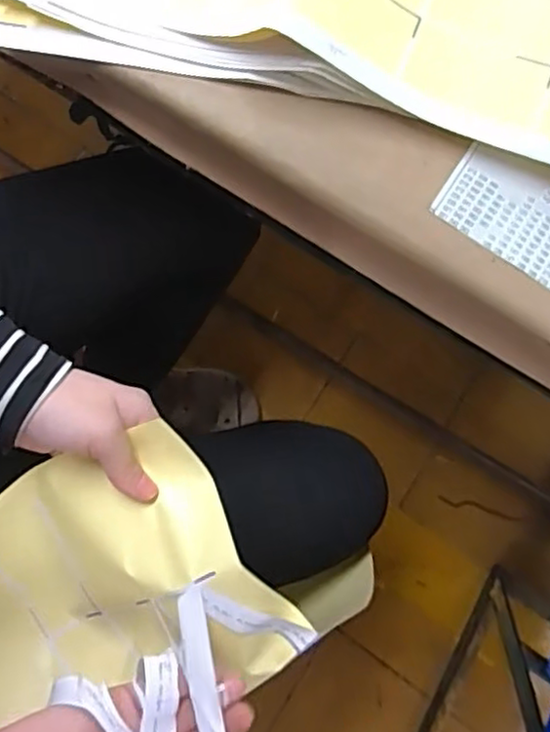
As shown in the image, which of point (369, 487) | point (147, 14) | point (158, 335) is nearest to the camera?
point (147, 14)

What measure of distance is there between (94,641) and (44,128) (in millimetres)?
945

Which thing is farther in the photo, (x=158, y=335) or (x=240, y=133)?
(x=158, y=335)

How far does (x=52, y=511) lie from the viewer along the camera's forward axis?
40.7 centimetres

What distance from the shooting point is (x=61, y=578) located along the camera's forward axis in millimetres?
428

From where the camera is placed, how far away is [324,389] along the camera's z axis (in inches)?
42.81

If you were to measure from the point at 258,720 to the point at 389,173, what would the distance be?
91.1 cm

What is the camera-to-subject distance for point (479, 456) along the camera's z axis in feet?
3.12

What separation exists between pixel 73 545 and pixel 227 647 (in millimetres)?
109

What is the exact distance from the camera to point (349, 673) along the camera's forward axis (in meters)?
1.06

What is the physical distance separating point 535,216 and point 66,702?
0.36 metres

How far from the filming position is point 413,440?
108.0 centimetres

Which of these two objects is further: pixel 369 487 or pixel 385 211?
pixel 369 487

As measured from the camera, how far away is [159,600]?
1.330ft

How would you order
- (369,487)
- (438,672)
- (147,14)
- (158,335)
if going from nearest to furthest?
(147,14) → (369,487) → (158,335) → (438,672)

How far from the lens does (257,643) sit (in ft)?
1.37

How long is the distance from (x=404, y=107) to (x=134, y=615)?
34.5 centimetres

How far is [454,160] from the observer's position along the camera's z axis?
375mm

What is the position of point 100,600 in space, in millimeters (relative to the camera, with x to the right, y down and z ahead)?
(-110, 138, 428)

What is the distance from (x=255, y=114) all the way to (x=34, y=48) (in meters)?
0.15

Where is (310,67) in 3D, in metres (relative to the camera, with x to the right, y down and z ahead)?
(0.020, -0.174, 0.349)

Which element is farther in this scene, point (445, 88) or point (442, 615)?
point (442, 615)

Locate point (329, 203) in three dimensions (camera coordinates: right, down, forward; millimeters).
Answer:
(31, -100, 377)
